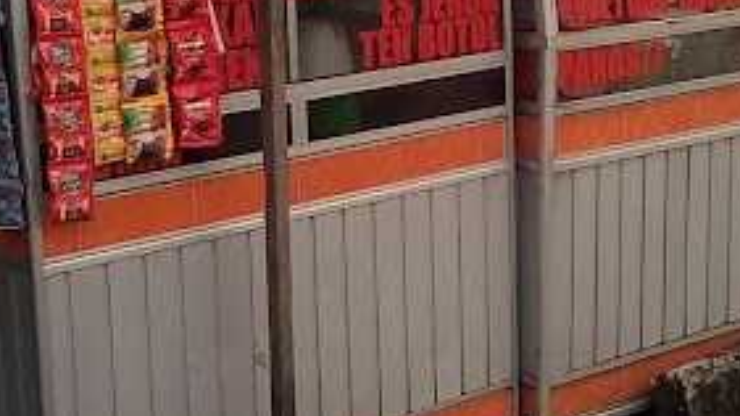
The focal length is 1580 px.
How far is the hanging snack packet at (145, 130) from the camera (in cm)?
422.3
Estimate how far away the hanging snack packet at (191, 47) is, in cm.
429.7
